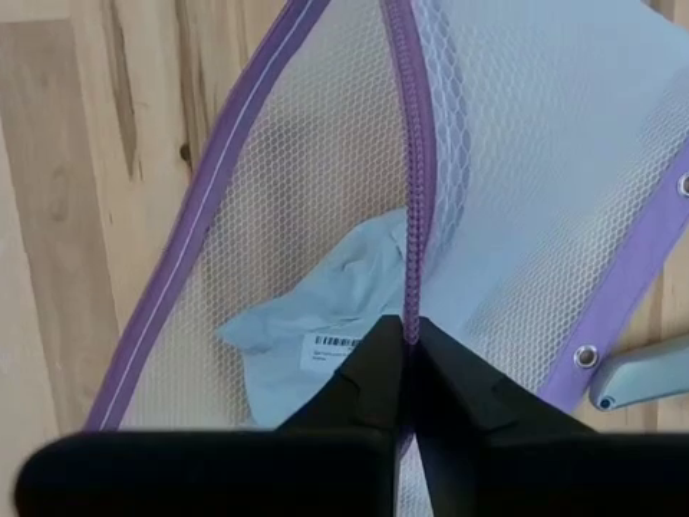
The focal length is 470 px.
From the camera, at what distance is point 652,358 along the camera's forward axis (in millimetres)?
244

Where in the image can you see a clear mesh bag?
(508, 203)

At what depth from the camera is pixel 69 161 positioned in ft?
0.818

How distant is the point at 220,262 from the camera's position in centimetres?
25.4

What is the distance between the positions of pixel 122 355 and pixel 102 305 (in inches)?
1.20

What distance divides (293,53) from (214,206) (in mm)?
89

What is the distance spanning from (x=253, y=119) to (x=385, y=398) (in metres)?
0.206

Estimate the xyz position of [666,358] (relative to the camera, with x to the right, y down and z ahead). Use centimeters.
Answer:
(17.5, 5.4, 24.2)

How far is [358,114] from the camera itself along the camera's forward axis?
0.242 m

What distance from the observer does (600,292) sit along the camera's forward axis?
241mm

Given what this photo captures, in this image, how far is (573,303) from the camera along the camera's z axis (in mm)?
242

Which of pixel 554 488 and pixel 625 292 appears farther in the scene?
pixel 625 292

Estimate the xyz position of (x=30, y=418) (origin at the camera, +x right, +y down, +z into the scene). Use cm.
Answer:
(-18.1, 9.2, 27.2)

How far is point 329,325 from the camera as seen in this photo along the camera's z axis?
0.250 meters

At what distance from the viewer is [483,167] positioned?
23.5 cm

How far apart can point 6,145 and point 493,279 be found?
267mm

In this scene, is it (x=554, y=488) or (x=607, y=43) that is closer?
(x=554, y=488)
